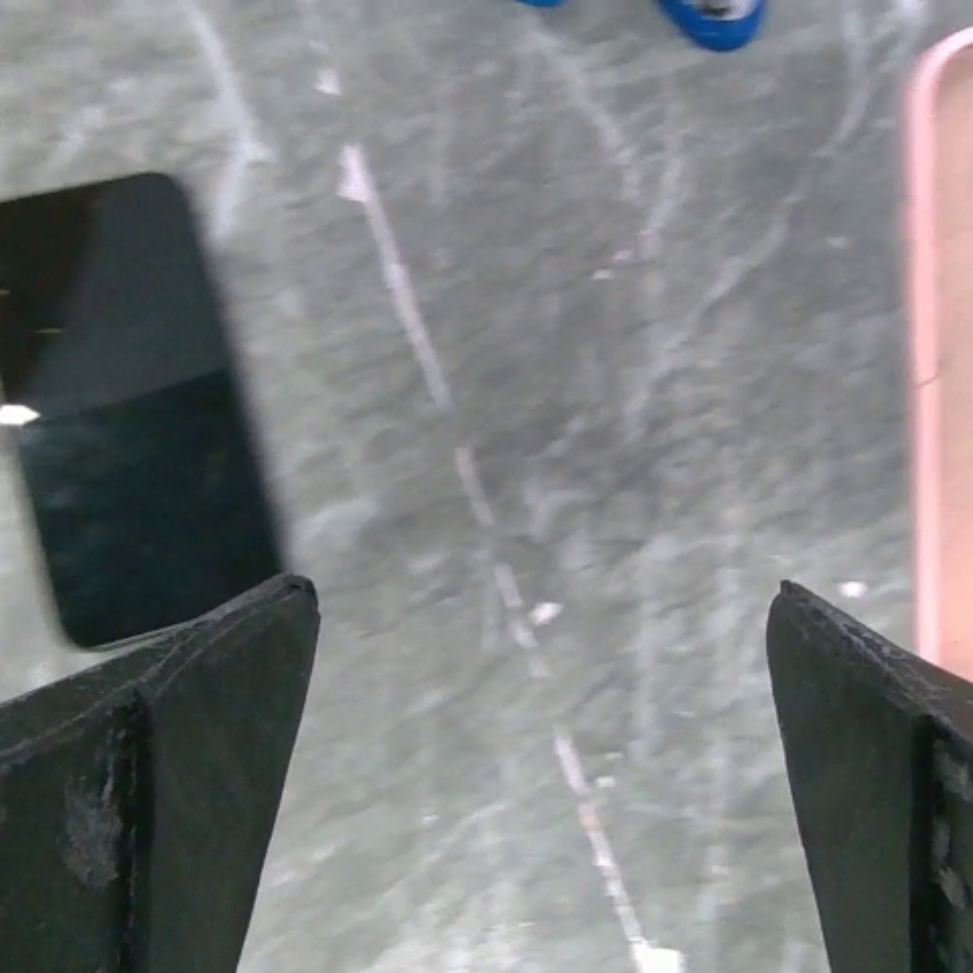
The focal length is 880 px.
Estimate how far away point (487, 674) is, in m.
0.292
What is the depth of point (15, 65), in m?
0.291
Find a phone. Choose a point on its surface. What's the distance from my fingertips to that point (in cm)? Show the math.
Where the fingertips would meet: at (539, 595), depth ≈ 14.9 cm
Phone: at (120, 394), depth ≈ 27.8 cm
Forward = object depth - fingertip depth = 27.8 - 14.9 = 12.9 cm
Right of the fingertips ≈ -13.9 cm
Down from the fingertips ≈ -4.9 cm
Distance = √(forward² + right² + down²) = √(12.9² + (-13.9)² + (-4.9)²) = 19.6 cm
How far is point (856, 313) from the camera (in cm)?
32.9
